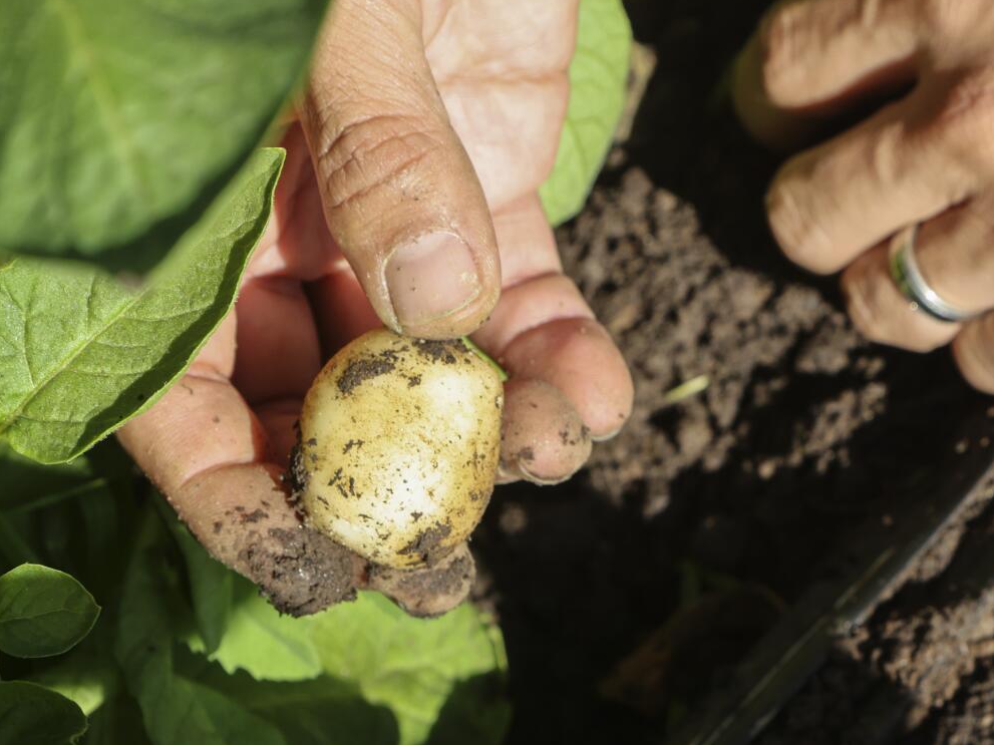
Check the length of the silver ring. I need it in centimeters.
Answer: 2.1
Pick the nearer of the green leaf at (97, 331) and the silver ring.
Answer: green leaf
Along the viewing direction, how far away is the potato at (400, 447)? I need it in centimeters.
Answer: 27.0
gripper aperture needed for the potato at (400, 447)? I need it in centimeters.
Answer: 3.5
